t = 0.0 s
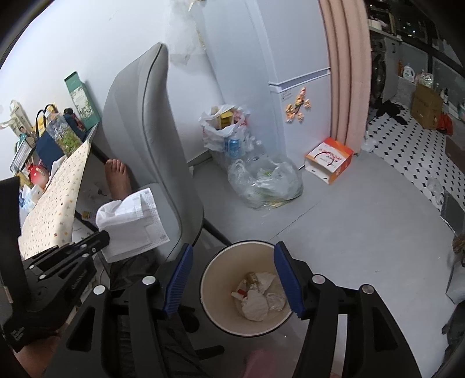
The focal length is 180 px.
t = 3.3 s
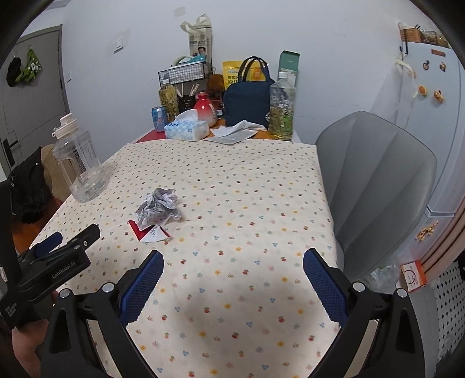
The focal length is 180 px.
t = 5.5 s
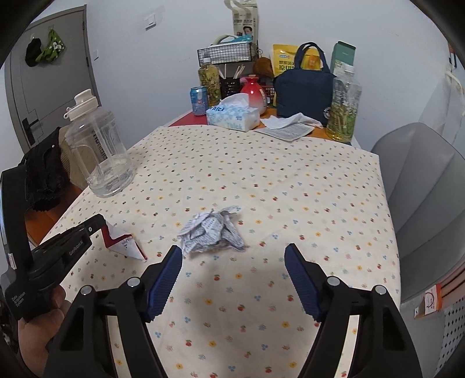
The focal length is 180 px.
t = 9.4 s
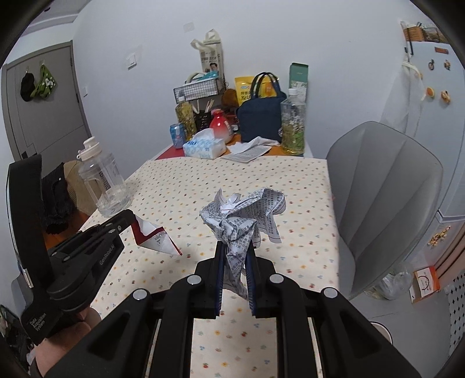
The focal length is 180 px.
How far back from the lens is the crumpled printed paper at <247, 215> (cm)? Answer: 12.7 cm
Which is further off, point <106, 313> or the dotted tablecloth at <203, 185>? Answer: the dotted tablecloth at <203, 185>
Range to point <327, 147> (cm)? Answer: 93.0 cm
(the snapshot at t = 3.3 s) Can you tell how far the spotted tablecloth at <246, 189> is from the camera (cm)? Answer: 36.1 cm
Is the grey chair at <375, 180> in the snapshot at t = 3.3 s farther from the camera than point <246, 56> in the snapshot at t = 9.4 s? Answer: no
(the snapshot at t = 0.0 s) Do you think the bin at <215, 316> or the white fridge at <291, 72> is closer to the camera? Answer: the bin
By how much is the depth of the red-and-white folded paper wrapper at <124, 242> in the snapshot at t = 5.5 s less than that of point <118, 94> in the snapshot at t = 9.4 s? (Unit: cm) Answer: 79.3 cm
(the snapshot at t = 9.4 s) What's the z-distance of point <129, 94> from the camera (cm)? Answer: 99.4 cm
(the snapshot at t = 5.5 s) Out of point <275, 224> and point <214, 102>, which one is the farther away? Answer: point <214, 102>
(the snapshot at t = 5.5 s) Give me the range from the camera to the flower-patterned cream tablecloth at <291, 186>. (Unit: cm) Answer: 30.2 cm
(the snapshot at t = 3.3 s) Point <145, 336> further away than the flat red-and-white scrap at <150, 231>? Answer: no
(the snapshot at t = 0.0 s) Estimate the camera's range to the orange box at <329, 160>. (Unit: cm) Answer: 90.7 cm
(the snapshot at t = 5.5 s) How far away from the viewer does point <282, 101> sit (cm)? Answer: 50.5 cm
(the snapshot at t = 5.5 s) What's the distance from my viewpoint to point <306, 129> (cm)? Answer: 47.4 cm
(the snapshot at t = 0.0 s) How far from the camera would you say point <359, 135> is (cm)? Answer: 83.2 cm
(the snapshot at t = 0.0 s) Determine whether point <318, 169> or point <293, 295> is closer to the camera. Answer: point <293, 295>
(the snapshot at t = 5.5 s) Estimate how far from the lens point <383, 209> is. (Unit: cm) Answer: 24.8 cm
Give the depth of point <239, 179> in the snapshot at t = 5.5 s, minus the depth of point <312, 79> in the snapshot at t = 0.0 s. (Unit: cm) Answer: -33.7 cm
